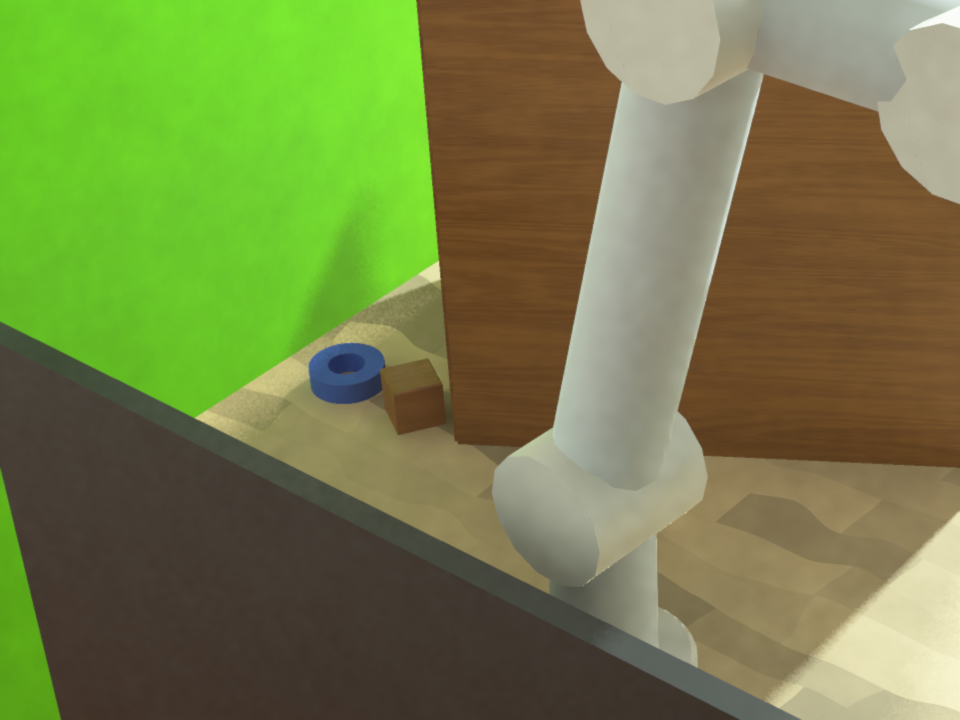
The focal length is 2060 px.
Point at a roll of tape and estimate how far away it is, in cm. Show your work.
Pixel: (346, 384)
Edge pixels: (309, 373), (380, 373)
Size in pixels = 380 − 309 = 71 px
Physical size ≈ 6.0 cm
Distance = focal length × physical size / size in pixels = 2060 × 6.0 / 71 = 174.1 cm
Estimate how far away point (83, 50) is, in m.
1.84
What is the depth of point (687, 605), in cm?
148.4
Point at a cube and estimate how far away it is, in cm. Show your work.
Pixel: (413, 396)
Edge pixels: (406, 363), (421, 429)
Size in pixels = √((421 − 406)² + (429 − 363)²) = 68 px
Physical size ≈ 5.6 cm
Distance = focal length × physical size / size in pixels = 2060 × 5.6 / 68 = 169.6 cm
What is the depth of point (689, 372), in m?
1.59
